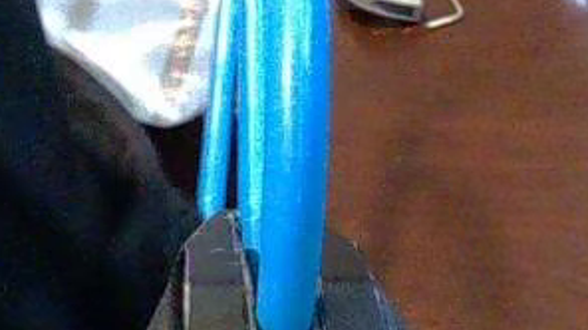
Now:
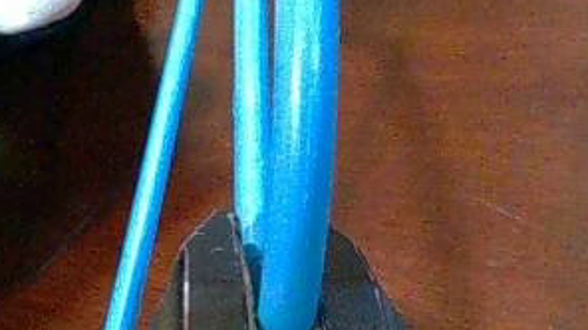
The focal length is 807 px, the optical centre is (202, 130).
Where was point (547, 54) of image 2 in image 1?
out of view
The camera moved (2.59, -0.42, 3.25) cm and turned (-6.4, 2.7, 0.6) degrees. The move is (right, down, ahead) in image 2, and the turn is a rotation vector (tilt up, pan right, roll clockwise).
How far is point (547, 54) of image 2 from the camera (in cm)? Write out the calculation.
Same point in image 1: out of view, so can't triangulate
Estimated depth: about 25.6 cm
